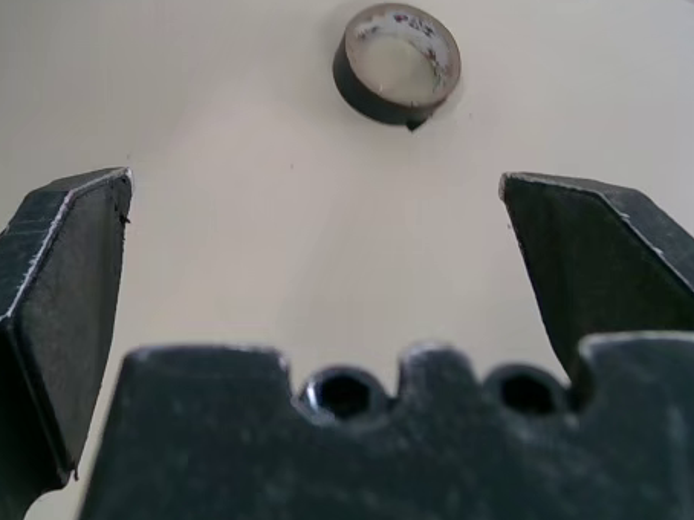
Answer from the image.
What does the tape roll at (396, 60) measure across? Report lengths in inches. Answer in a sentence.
For the tape roll at (396, 60), the width is 2.0in.
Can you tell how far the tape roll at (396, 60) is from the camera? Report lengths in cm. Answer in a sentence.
The z-distance from the camera to the tape roll at (396, 60) is 27.0cm.
